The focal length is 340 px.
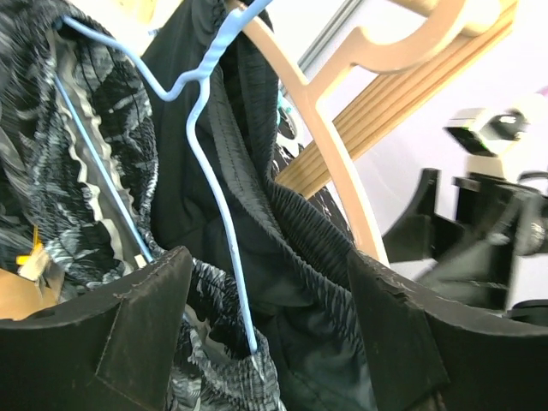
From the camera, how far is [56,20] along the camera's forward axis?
0.726 feet

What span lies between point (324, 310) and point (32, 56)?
0.932ft

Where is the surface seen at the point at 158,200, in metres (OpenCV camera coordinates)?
(-0.133, -0.009, 0.380)

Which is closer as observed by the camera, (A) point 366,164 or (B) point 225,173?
(B) point 225,173

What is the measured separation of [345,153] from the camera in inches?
8.61

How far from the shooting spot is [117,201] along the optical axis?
24.8cm

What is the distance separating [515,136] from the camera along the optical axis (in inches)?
10.70

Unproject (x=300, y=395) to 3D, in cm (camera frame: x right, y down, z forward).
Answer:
(1.7, 12.5, 22.2)

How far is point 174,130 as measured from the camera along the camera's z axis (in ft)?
1.146

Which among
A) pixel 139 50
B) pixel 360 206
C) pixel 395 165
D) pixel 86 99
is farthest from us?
pixel 395 165

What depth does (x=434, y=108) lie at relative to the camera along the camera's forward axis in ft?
2.597

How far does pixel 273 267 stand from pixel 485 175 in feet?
0.684

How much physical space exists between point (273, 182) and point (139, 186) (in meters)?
0.104

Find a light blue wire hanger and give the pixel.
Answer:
(206, 164)

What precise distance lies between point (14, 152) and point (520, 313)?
1.576ft

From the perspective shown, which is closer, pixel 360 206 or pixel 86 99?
pixel 360 206

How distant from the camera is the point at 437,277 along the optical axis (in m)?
0.261

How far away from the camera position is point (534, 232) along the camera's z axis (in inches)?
9.41
